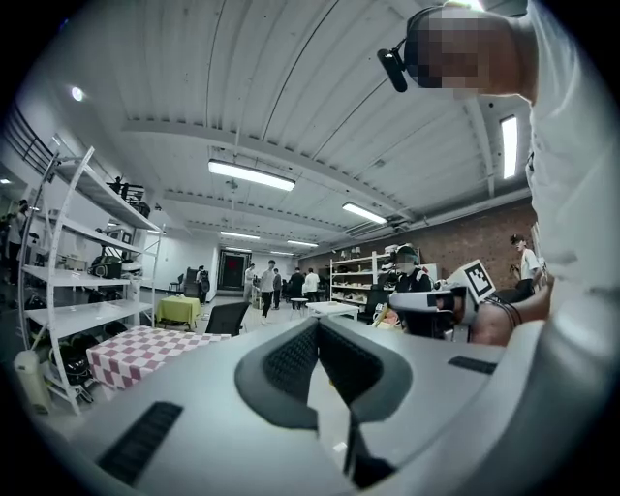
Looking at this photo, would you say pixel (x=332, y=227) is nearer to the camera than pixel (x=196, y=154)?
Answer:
no
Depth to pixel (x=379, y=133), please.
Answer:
about 1.41 metres
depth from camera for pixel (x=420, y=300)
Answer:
about 0.19 metres
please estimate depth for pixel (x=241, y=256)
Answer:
about 5.93 metres
